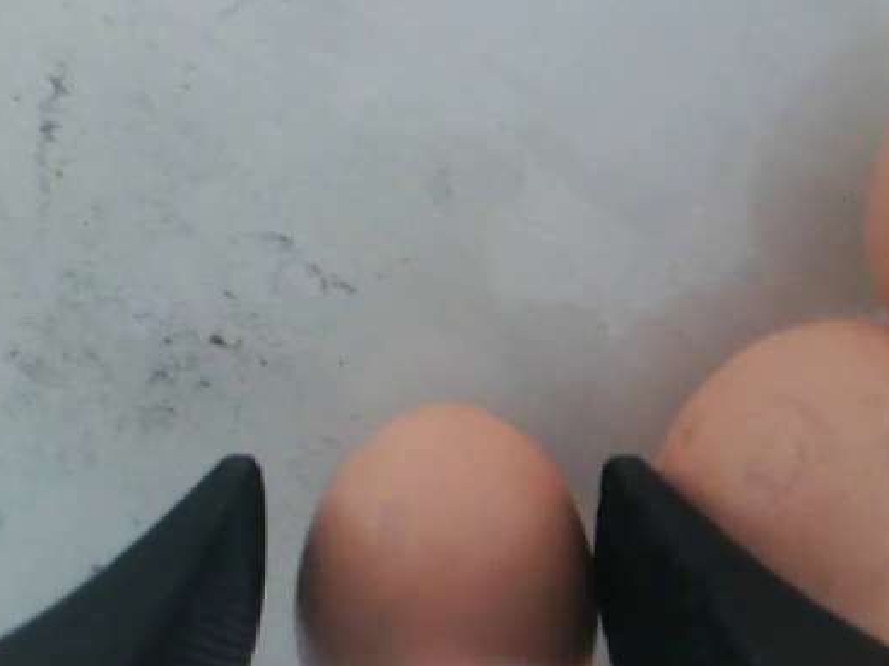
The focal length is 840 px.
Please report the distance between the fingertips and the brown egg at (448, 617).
Estimated at 2.1 centimetres.
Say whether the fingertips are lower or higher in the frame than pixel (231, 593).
In the frame, the fingertips appear higher than pixel (231, 593).
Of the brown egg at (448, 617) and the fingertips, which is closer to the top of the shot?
The fingertips are nearer the top of the shot than the brown egg at (448, 617).
